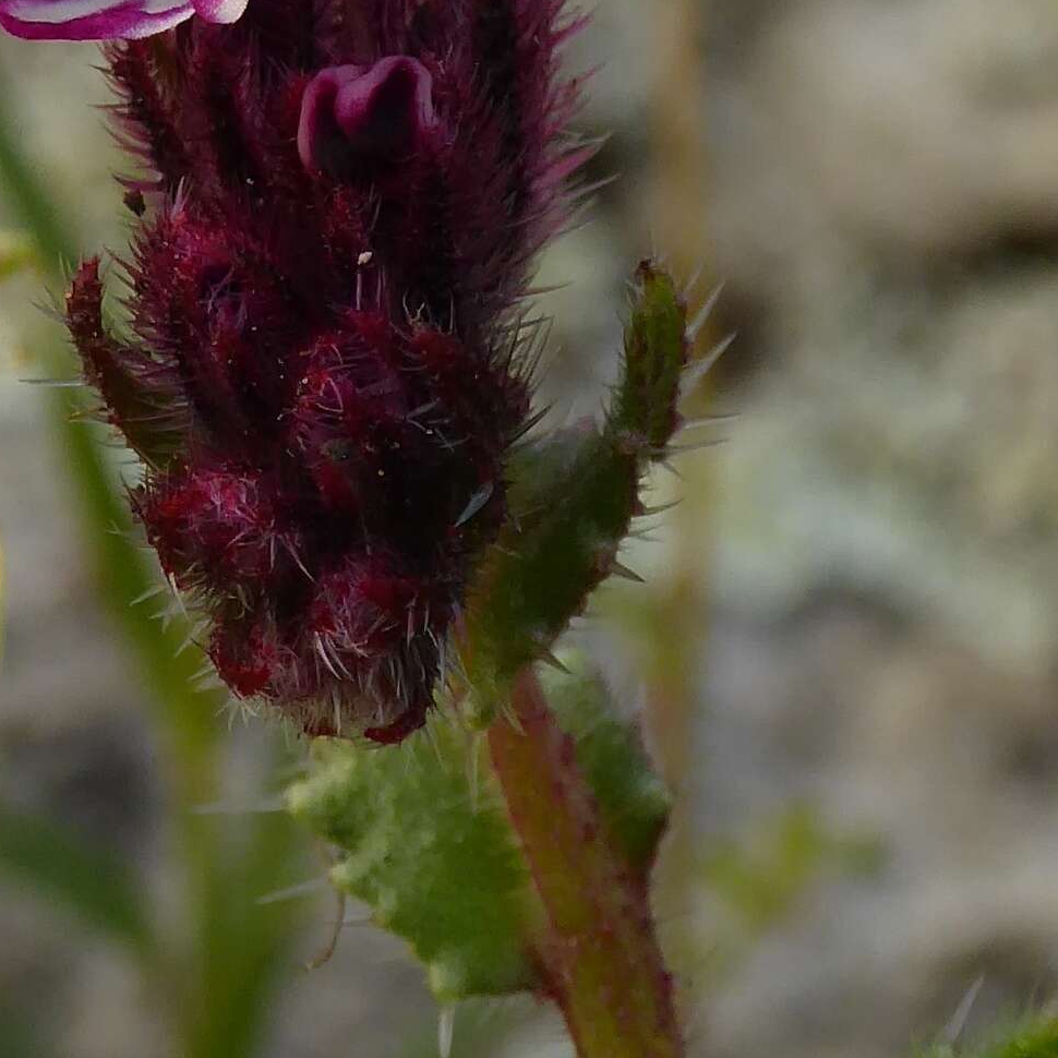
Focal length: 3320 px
**If you stretched a string from the flower cluster @ (299,14) straight to the plant stem @ (610,987), how long would it be?
(1) 1.4 inches (2) 1.0 inches**
(2)

**What's the distance to the plant stem @ (610,987) from the camera position?
(1) 8.8 inches (2) 5.3 inches (3) 3.2 inches**
(3)

**How far back from the lens is the point at (456,929)?
(1) 2.1 inches (2) 3.3 inches**
(2)

**The point at (456,929) and the hairy green leaf @ (576,501): distance?**
0.5 inches.

**Along the viewing direction, how far away is the hairy green leaf @ (576,501)?
(1) 2.0 inches (2) 3.0 inches**
(2)

